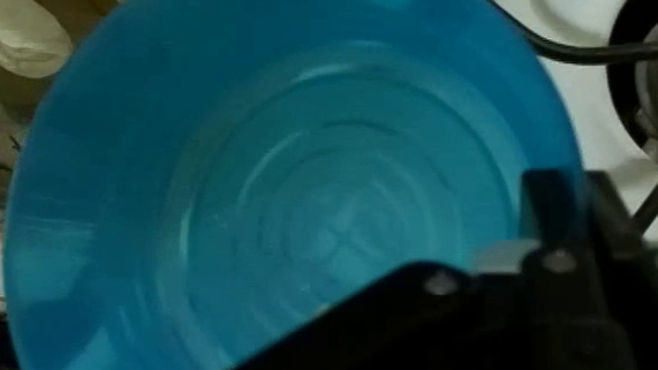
**Question:** Is pixel (x=565, y=214) more in the foreground than pixel (x=29, y=67)? Format: JSON
**Answer:** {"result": true}

**Question:** Is pixel (x=10, y=8) more in the foreground than pixel (x=504, y=198)? Format: JSON
**Answer:** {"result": false}

**Question:** Is pixel (x=621, y=244) more in the foreground than pixel (x=514, y=221)? Format: JSON
**Answer:** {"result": true}

**Question:** i need the depth for pixel (x=308, y=152)
Measure in millimeters. Format: JSON
**Answer:** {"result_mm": 206}

